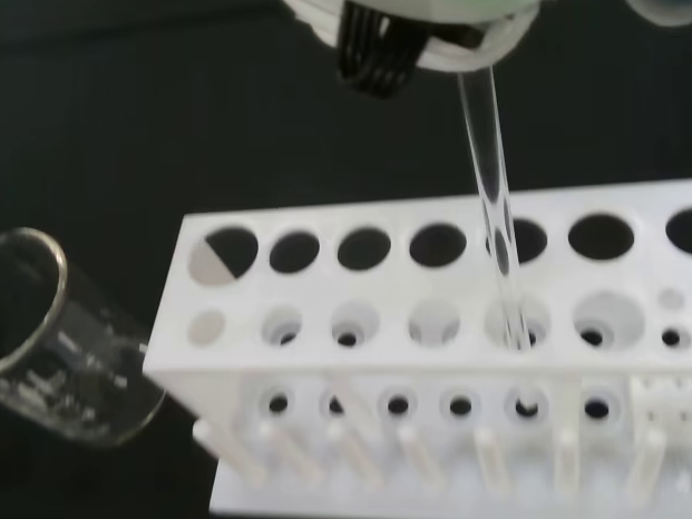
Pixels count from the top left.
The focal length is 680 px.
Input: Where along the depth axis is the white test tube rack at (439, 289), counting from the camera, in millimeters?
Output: 242 mm
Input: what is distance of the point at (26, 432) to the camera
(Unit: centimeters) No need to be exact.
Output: 36 cm
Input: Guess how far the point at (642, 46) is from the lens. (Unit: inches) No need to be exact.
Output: 16 in
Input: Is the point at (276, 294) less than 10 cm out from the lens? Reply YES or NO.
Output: NO
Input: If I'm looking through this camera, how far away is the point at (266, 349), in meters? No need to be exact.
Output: 0.25 m
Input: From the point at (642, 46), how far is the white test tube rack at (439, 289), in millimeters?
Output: 244 mm
